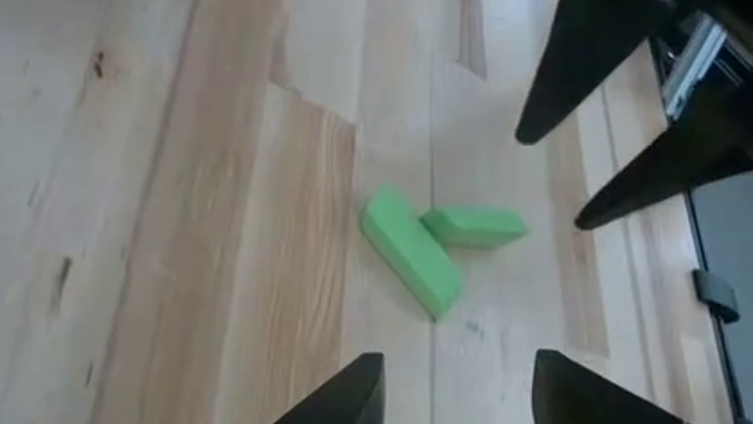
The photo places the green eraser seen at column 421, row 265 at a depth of 24.7 centimetres.
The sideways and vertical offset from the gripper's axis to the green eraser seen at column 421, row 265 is 0.7 centimetres left and 2.5 centimetres down.
